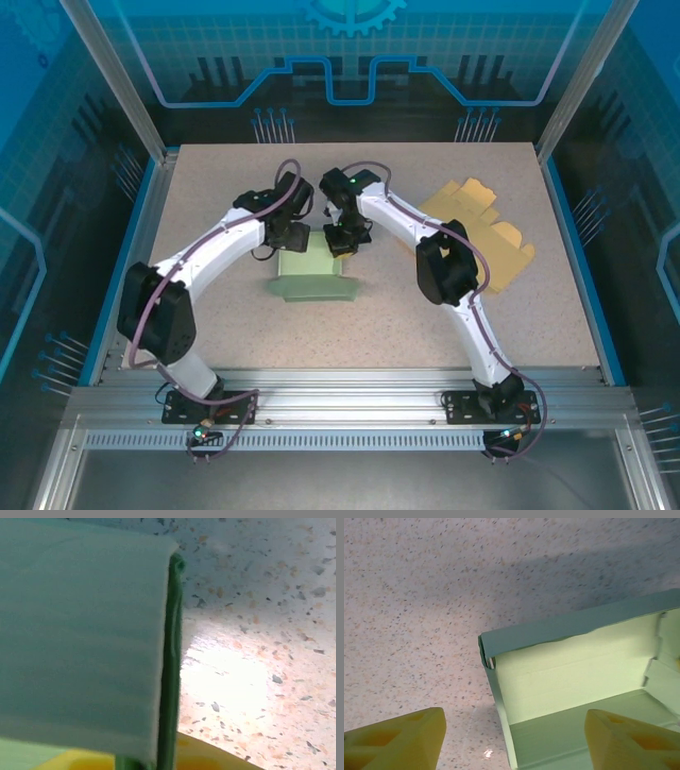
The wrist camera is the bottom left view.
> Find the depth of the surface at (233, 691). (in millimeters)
I'd estimate 129 mm.
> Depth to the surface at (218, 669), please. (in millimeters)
I'd say 125 mm.
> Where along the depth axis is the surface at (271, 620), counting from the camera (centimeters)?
The camera is 11.2 cm from the surface at (271, 620).
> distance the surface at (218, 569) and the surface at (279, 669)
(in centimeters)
Close to 4.3 cm.
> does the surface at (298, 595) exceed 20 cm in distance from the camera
no
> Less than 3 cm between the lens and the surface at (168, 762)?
no
